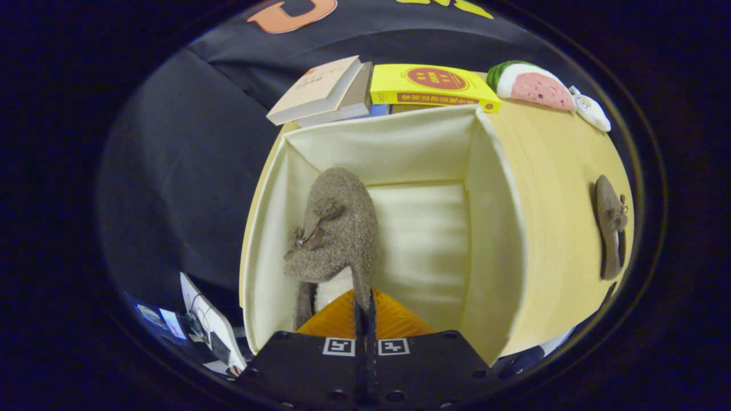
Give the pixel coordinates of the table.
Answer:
(566, 189)

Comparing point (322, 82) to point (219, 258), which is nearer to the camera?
point (322, 82)

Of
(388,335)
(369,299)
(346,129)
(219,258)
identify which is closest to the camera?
(388,335)

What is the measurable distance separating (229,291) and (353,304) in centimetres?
81.9

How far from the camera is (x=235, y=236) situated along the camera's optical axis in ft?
1.998

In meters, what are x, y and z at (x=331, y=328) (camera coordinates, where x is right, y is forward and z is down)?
(-0.021, 0.076, 0.073)

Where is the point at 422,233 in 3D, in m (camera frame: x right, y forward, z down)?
(0.068, 0.233, 0.038)

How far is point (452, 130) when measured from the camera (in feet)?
0.431

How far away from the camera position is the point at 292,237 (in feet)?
0.557

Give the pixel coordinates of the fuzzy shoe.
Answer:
(336, 228)

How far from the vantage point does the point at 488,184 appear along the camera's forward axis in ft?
0.414

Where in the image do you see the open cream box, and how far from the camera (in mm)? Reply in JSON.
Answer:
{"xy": [496, 228], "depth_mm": 116}

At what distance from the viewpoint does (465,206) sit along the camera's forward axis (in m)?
0.228

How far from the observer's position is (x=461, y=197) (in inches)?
9.23

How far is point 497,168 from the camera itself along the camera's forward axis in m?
0.101

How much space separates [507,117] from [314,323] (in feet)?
1.593

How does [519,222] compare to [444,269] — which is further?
[444,269]

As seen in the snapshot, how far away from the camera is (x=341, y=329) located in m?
0.075

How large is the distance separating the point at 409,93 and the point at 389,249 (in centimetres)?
31.7

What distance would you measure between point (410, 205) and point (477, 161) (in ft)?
0.412
